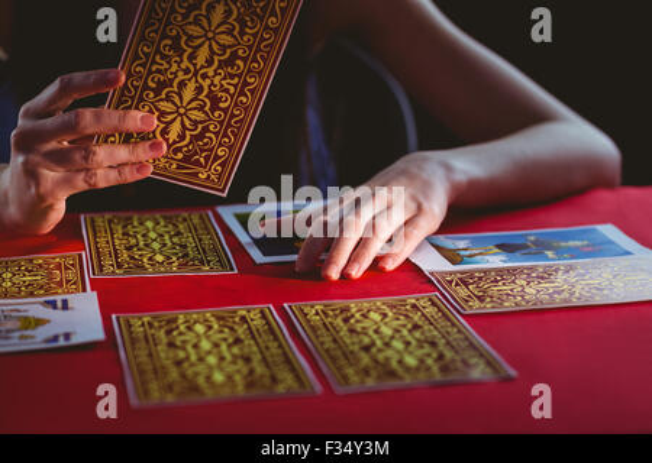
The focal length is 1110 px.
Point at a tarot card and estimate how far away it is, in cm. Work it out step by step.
Pixel: (393, 343)
Endpoints: (297, 326), (509, 366)
Size in the image = sqrt((509 - 297)^2 + (366 - 326)^2) = 216 px
True size ≈ 10.5 cm
Distance from the camera = focal length * true size / size in the image = 1110 * 10.5 / 216 = 54.0 cm
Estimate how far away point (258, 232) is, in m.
0.675
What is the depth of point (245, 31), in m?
0.617
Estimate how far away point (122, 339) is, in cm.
53.6
